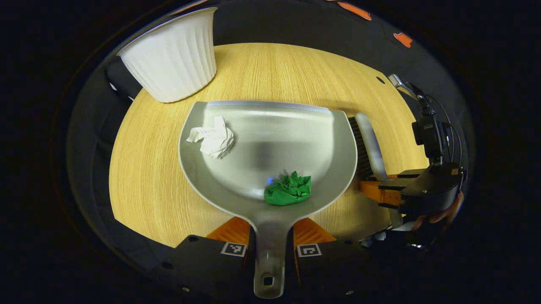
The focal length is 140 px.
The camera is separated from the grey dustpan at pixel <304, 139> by 170 mm.
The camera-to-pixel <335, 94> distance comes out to 223 mm.
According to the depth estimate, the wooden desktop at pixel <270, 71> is 222 mm from the camera.
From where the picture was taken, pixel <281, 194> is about 131 mm away.
